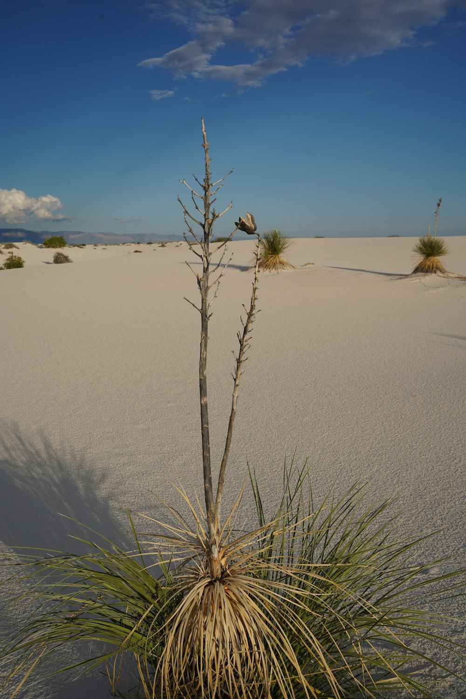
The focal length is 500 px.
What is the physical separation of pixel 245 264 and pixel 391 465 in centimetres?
1553

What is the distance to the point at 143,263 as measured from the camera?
66.0 ft

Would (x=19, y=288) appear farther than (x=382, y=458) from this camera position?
Yes

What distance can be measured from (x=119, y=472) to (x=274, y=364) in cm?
321

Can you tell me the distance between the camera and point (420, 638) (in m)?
2.21

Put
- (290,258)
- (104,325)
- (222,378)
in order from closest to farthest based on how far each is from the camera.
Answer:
(222,378) < (104,325) < (290,258)

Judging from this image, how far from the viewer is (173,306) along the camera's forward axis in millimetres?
11156

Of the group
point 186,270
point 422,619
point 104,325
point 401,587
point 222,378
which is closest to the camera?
point 422,619

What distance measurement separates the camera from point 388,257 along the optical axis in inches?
864

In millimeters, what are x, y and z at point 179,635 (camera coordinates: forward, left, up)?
(1391, 148, -794)

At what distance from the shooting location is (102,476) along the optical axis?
375cm

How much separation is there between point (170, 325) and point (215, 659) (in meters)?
7.96

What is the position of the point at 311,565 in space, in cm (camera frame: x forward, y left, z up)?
(157, -24, -68)

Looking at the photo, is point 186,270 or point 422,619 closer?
point 422,619

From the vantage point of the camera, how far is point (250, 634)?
1.38 metres

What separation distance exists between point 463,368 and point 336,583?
512 cm

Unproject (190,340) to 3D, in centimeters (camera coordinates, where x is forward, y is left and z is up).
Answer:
(805, 68, 15)

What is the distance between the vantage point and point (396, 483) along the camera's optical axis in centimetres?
352

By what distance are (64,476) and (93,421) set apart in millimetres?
1096

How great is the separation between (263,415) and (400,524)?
6.66ft

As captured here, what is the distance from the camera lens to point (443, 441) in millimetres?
4184

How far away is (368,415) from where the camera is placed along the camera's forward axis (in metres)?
4.79

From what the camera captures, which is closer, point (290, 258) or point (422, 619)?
point (422, 619)
